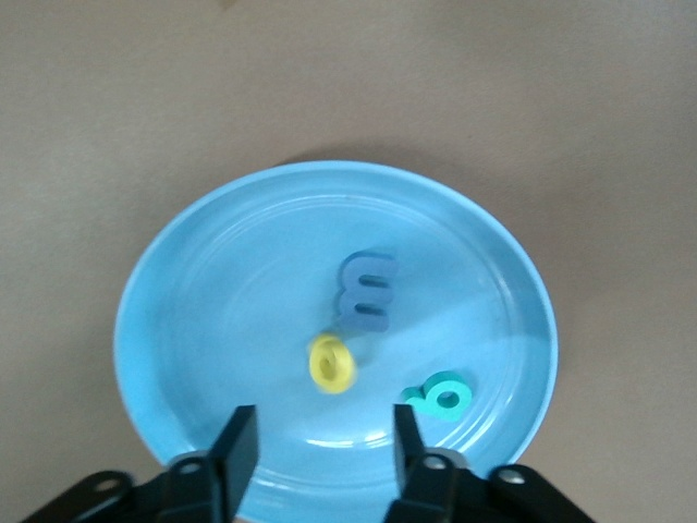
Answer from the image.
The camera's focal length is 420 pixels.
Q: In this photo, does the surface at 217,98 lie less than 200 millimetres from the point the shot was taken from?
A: yes
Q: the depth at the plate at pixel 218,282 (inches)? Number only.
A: 7.6
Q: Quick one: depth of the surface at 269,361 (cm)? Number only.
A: 21.0
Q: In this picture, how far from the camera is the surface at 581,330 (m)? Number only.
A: 0.209
